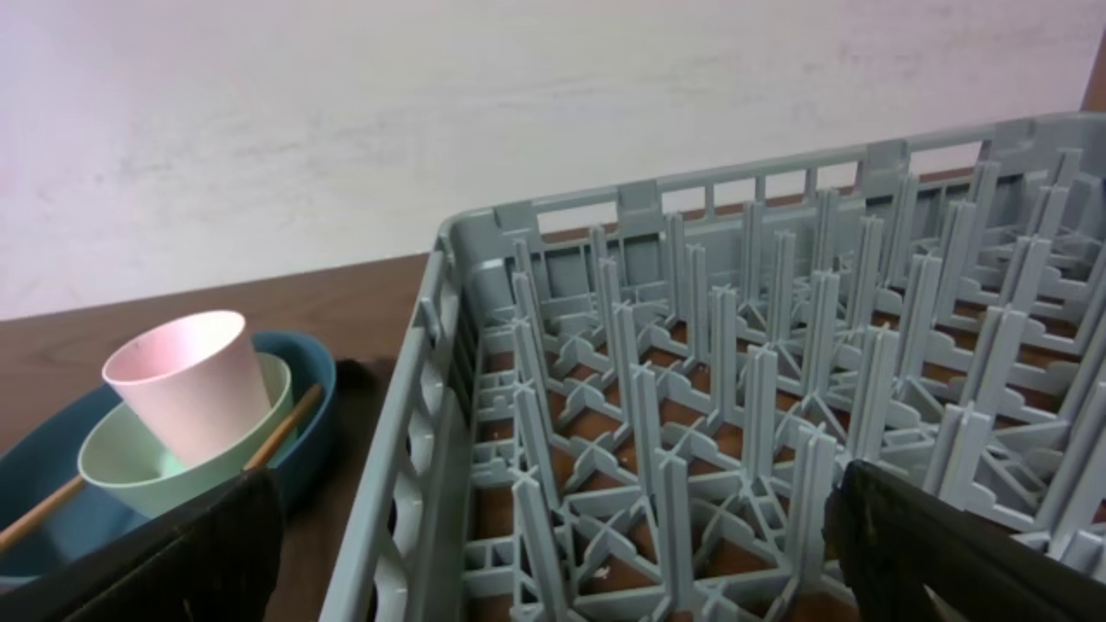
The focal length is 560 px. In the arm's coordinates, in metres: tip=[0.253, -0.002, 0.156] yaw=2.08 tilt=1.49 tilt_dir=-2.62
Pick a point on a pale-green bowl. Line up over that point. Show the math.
Pale-green bowl: pixel (128, 465)
Spot straight below the gripper: below the picture
Error right in the picture ≈ -0.285 m
Error up in the picture ≈ 0.183 m
Picture right, in the arm's axes = (cos(yaw), sin(yaw)) = (cos(2.08), sin(2.08)) = (-0.487, 0.873)
Picture up, in the arm's axes = (-sin(yaw), cos(yaw)) = (-0.873, -0.487)
Move = error right × picture right + error up × picture up = -0.285 × (-0.487, 0.873) + 0.183 × (-0.873, -0.487) = (-0.021, -0.338) m
Goal = tip + move = (0.253, -0.002) + (-0.021, -0.338) = (0.232, -0.340) m
Length of the move = √((-0.021)² + (-0.338)²) = 0.339 m
Already lined up (within 0.02 m)? 0.339 ≥ 0.02, so no
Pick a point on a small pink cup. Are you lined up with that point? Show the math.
Small pink cup: pixel (182, 372)
Spot straight below the gripper: below the picture
Error right in the picture ≈ -0.215 m
Error up in the picture ≈ 0.181 m
Picture right, in the arm's axes = (cos(yaw), sin(yaw)) = (cos(2.08), sin(2.08)) = (-0.487, 0.873)
Picture up, in the arm's axes = (-sin(yaw), cos(yaw)) = (-0.873, -0.487)
Move = error right × picture right + error up × picture up = -0.215 × (-0.487, 0.873) + 0.181 × (-0.873, -0.487) = (-0.053, -0.276) m
Goal = tip + move = (0.253, -0.002) + (-0.053, -0.276) = (0.200, -0.278) m
Length of the move = √((-0.053)² + (-0.276)²) = 0.281 m
Lined up (within 0.02 m)? 0.281 ≥ 0.02, so no
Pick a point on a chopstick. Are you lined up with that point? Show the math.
Chopstick: pixel (31, 519)
Spot straight below the gripper: below the picture
Error right in the picture ≈ -0.289 m
Error up in the picture ≈ 0.129 m
Picture right, in the arm's axes = (cos(yaw), sin(yaw)) = (cos(2.08), sin(2.08)) = (-0.487, 0.873)
Picture up, in the arm's axes = (-sin(yaw), cos(yaw)) = (-0.873, -0.487)
Move = error right × picture right + error up × picture up = -0.289 × (-0.487, 0.873) + 0.129 × (-0.873, -0.487) = (0.028, -0.315) m
Goal = tip + move = (0.253, -0.002) + (0.028, -0.315) = (0.281, -0.317) m
Length of the move = √(0.028² + (-0.315)²) = 0.316 m
Lined up (within 0.02 m)? 0.316 ≥ 0.02, so no
